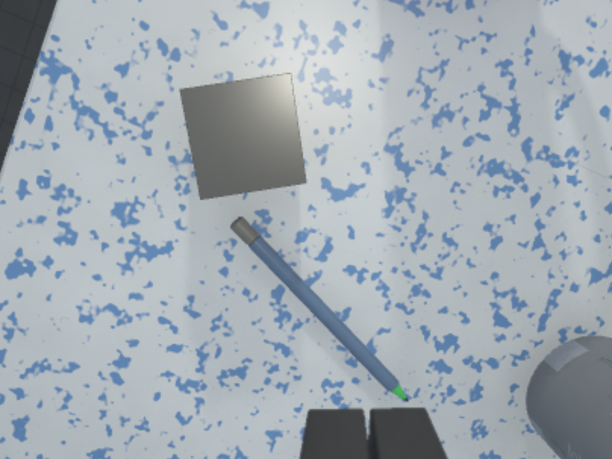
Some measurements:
Query: Can you tell how far the block near [244, 135] is from the camera (centimetres)?
Result: Estimated at 23.5 cm.
Query: Distance of the pen near [317, 306] from the lens (centimetres)?
Result: 28.9 cm.
Query: Is it the spot at pixel [241, 271] or the spot at pixel [255, 147] that's farther from the camera?
Result: The spot at pixel [241, 271] is more distant.
Query: How far does the camera sit from the spot at pixel [170, 161] (centimetres)?
Result: The spot at pixel [170, 161] sits about 27.7 cm away.
